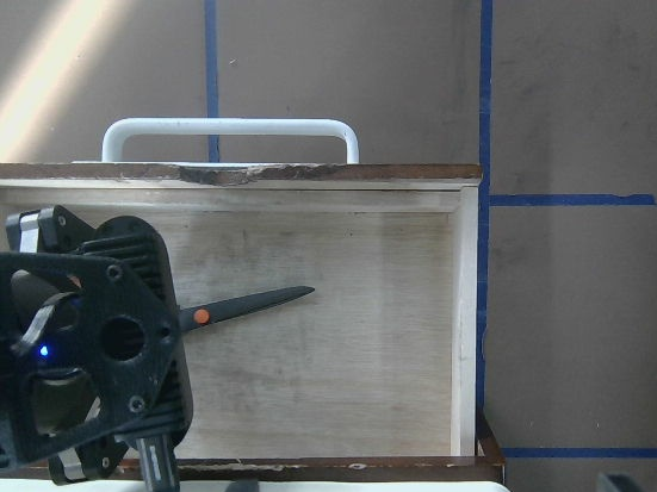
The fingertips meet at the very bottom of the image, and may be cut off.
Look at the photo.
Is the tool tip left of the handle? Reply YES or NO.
NO

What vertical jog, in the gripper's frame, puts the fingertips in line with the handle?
Up: 13.7 centimeters

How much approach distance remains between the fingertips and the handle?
20.2 centimeters

